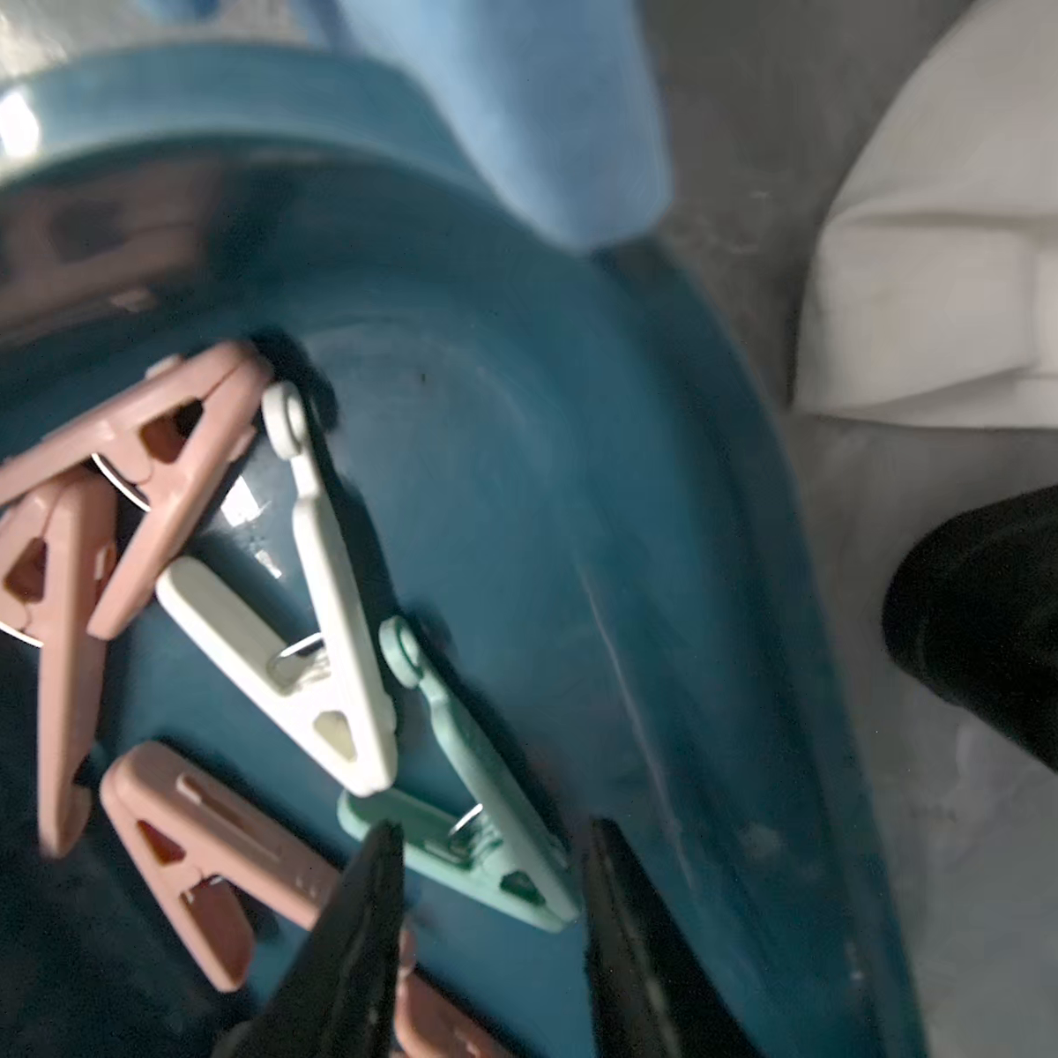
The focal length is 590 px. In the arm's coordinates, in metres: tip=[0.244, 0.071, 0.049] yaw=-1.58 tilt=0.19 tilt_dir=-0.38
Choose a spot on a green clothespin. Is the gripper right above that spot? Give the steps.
Green clothespin: pixel (491, 853)
Where the gripper would land: (468, 735)
Error right in the image ≈ 0.005 m
Error up in the image ≈ -0.029 m
Image right, in the arm's axes = (cos(yaw), sin(yaw)) = (cos(-1.58), sin(-1.58)) = (-0.009, -1.000)
Image up, in the arm's axes = (-sin(yaw), cos(yaw)) = (1.000, -0.009)
Move = error right · image right + error up · image up = 0.005 · (-0.009, -1.000) + (-0.029) · (1.000, -0.009) = (-0.029, -0.005) m
Target = tip + move = (0.244, 0.071) + (-0.029, -0.005) = (0.215, 0.066) m
Distance to move = √((-0.029)² + (-0.005)²) = 0.029 m
Lined up (within 0.02 m)? 0.029 ≥ 0.02, so no
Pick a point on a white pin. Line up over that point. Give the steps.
White pin: pixel (321, 696)
Where the gripper would land: (468, 735)
Error right in the image ≈ -0.029 m
Error up in the image ≈ 0.010 m
Image right, in the arm's axes = (cos(yaw), sin(yaw)) = (cos(-1.58), sin(-1.58)) = (-0.009, -1.000)
Image up, in the arm's axes = (-sin(yaw), cos(yaw)) = (1.000, -0.009)
Move = error right · image right + error up · image up = -0.029 · (-0.009, -1.000) + 0.010 · (1.000, -0.009) = (0.010, 0.029) m
Target = tip + move = (0.244, 0.071) + (0.010, 0.029) = (0.254, 0.100) m
Distance to move = √(0.010² + 0.029²) = 0.031 m
Already lined up (within 0.02 m)? 0.031 ≥ 0.02, so no
